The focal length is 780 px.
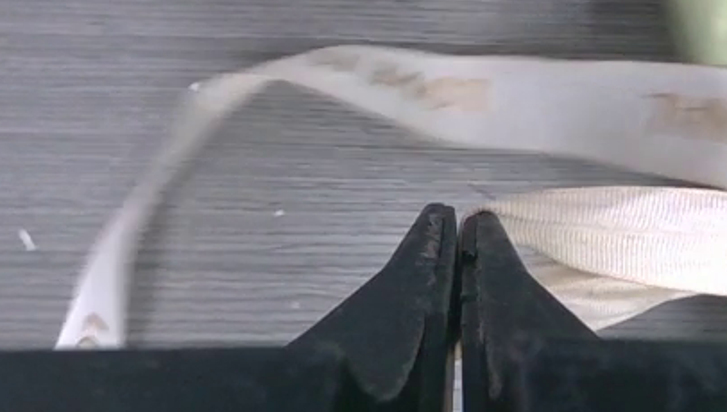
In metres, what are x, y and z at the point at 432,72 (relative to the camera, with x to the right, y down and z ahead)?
(0.020, -0.038, 0.218)

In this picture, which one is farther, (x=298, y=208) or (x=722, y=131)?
(x=298, y=208)

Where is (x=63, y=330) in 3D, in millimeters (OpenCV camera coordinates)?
(-93, 38, 261)

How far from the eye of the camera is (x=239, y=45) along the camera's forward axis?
23.0 centimetres

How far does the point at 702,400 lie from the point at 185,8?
216 millimetres

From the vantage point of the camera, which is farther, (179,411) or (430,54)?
(430,54)

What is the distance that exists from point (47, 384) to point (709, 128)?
15.3 centimetres

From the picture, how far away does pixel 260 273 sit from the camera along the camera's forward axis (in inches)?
9.78

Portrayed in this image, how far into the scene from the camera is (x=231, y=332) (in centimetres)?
25.4

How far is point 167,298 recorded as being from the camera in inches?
9.90

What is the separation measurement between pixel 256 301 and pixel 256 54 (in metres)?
0.077

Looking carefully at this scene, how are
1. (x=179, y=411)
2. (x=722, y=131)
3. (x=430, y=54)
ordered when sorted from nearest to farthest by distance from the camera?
(x=179, y=411)
(x=722, y=131)
(x=430, y=54)

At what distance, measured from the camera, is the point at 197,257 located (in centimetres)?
24.8

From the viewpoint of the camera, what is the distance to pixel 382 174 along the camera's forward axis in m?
0.239

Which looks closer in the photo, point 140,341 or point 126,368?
point 126,368

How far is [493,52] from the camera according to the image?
227 mm

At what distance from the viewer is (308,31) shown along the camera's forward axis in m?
0.228

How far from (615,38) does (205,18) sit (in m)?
0.122

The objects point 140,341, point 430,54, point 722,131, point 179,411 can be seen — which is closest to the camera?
point 179,411

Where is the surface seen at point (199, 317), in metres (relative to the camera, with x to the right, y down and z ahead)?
(-0.050, 0.034, 0.253)

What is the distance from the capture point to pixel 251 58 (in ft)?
0.757

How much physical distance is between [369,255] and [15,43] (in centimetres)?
12.0

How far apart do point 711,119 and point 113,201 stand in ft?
0.566
